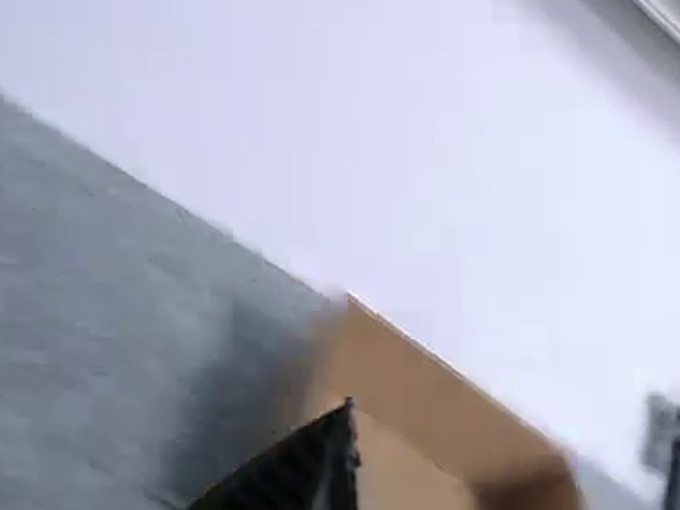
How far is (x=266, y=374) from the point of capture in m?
0.394

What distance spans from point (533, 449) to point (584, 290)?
0.412ft

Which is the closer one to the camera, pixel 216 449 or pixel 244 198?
pixel 216 449

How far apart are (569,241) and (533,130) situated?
0.075 metres

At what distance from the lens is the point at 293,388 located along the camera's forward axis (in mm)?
357

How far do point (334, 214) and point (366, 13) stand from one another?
4.46 inches

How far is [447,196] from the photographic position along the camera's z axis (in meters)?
0.470

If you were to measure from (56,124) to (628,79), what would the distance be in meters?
0.310

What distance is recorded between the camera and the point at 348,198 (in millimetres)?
472

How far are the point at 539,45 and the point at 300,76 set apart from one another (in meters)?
0.128

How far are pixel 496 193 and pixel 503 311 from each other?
0.080 meters

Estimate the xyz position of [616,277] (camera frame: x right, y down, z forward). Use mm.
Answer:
(172, 14, 492)

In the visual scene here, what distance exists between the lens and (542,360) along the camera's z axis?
1.701ft

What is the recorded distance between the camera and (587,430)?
0.542 meters

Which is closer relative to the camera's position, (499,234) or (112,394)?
(112,394)

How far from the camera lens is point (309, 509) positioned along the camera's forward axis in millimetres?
104

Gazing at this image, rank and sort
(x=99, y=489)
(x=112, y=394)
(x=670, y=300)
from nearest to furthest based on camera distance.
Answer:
(x=99, y=489) → (x=112, y=394) → (x=670, y=300)

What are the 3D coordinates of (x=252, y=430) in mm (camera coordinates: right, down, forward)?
(-38, 77, 354)

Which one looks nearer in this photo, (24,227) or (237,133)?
(24,227)

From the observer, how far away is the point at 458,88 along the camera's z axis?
0.442 m

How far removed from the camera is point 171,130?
456mm

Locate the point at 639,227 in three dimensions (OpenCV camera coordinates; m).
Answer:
(0.180, -0.017, 0.476)

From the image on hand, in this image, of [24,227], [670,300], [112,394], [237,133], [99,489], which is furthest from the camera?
[670,300]
